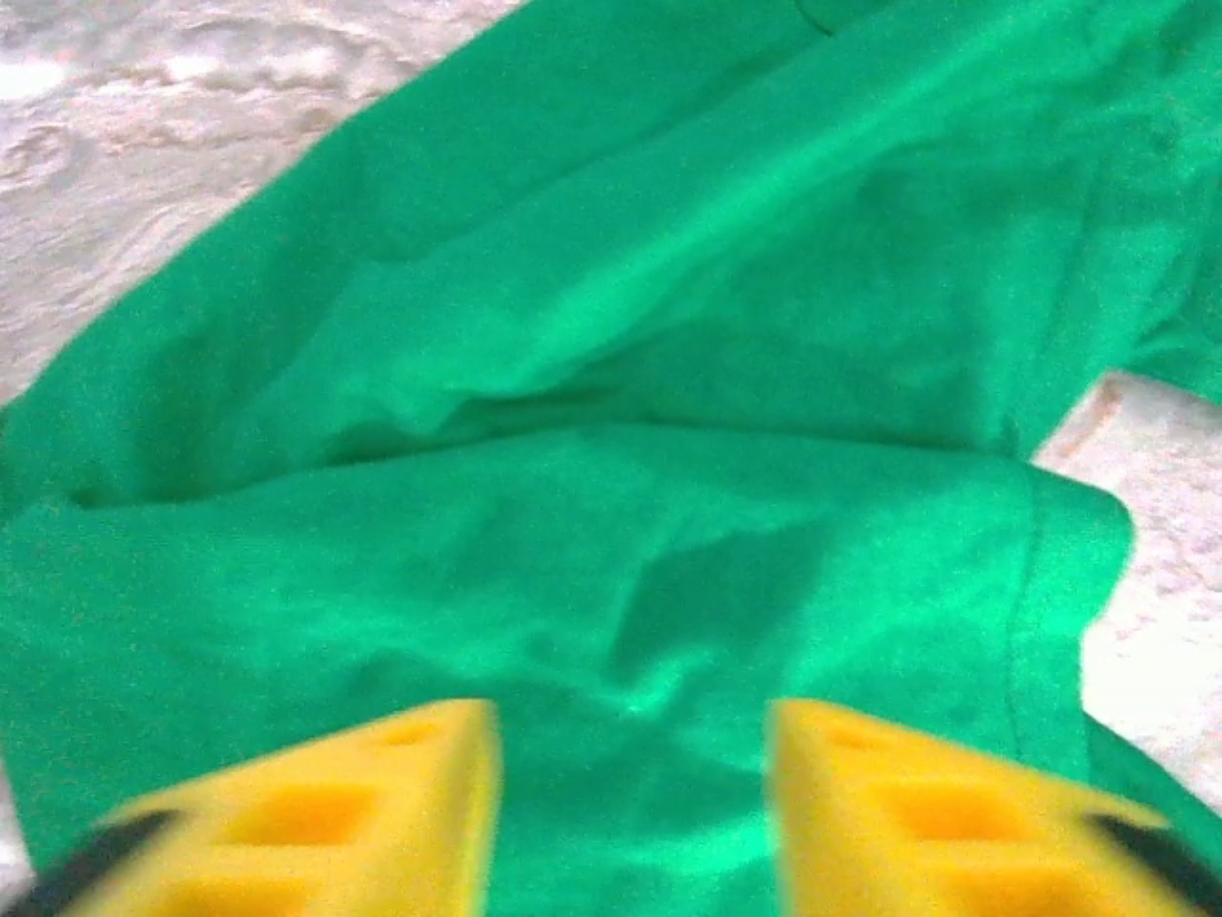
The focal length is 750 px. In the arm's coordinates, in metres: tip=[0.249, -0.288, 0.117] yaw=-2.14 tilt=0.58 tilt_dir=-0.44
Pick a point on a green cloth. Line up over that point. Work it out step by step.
Green cloth: at (613, 400)
Spot straight below the gripper: (658, 664)
Gap right in the image ≈ -0.010 m
Gap up in the image ≈ 0.060 m
Image right, in the arm's axes = (cos(yaw), sin(yaw)) = (cos(-2.14), sin(-2.14)) = (-0.539, -0.842)
Image up, in the arm's axes = (-sin(yaw), cos(yaw)) = (0.842, -0.539)
Move = gap right · image right + gap up · image up = -0.010 · (-0.539, -0.842) + 0.060 · (0.842, -0.539) = (0.056, -0.024) m
Target = tip + move = (0.249, -0.288) + (0.056, -0.024) = (0.305, -0.312) m
Distance to move = √(0.056² + (-0.024)²) = 0.061 m
Lined up to begin with (within 0.02 m)? 0.061 ≥ 0.02, so no
